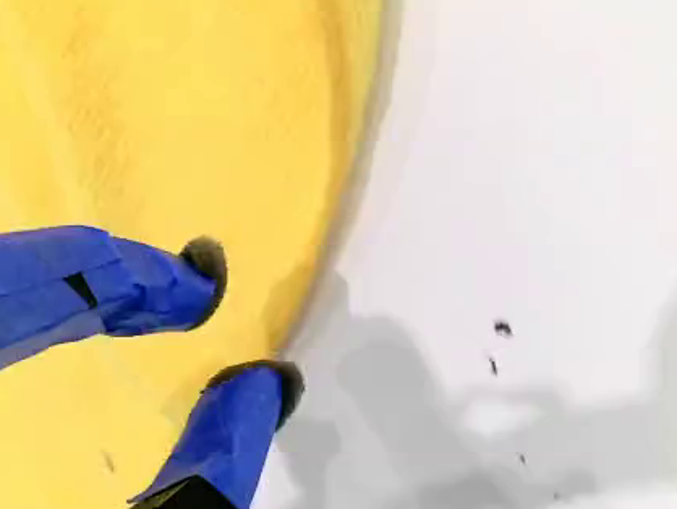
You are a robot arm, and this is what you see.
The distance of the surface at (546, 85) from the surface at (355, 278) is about 0.058 m.
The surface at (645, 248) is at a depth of 0.132 m.
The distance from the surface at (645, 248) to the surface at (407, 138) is 0.051 m.
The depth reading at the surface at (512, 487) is 0.154 m.
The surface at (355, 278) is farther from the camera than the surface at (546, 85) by 0.028 m.
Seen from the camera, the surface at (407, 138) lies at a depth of 0.153 m.
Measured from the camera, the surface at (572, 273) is 0.140 m away.
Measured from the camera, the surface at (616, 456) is 0.141 m away.
